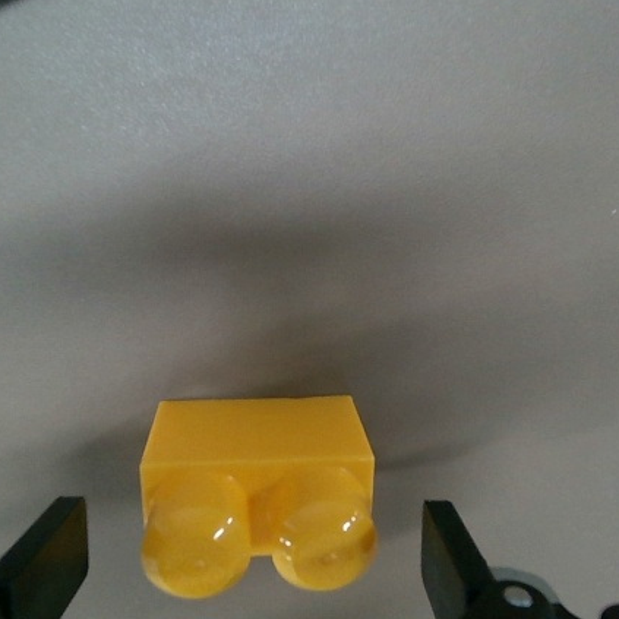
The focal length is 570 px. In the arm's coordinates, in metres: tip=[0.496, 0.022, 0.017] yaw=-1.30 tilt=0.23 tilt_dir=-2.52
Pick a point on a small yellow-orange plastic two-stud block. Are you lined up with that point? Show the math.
Small yellow-orange plastic two-stud block: at (256, 492)
Spot straight below the gripper: (257, 512)
Error right in the image ≈ 0.001 m
Error up in the image ≈ 0.014 m
Image right, in the arm's axes = (cos(yaw), sin(yaw)) = (cos(-1.30), sin(-1.30)) = (0.267, -0.964)
Image up, in the arm's axes = (-sin(yaw), cos(yaw)) = (0.964, 0.267)
Move = error right × image right + error up × image up = 0.001 × (0.267, -0.964) + 0.014 × (0.964, 0.267) = (0.014, 0.003) m
New position = tip + move = (0.496, 0.022) + (0.014, 0.003) = (0.510, 0.025) m
Distance to move = √(0.014² + 0.003²) = 0.014 m
Lined up (within 0.02 m)? 0.014 < 0.02, so yes
